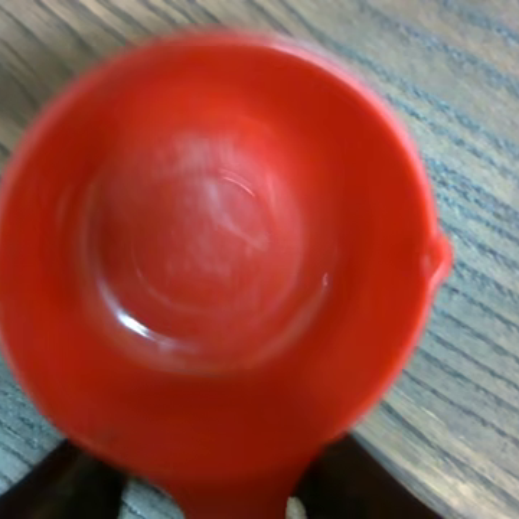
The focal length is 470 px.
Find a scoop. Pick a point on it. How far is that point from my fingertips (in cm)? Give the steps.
Where the fingertips would meet: pixel (215, 426), depth ≈ 9.5 cm
Scoop: pixel (219, 251), depth ≈ 9.2 cm
Forward = object depth − fingertip depth = 9.2 − 9.5 = -0.3 cm
Right of the fingertips ≈ 0.1 cm
Down from the fingertips ≈ -3.5 cm
Straight-line distance = √(forward² + right² + down²) = √((-0.3)² + 0.1² + (-3.5)²) = 3.5 cm
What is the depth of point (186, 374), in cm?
9.1
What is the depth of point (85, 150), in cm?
8.5
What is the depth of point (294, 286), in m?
0.093
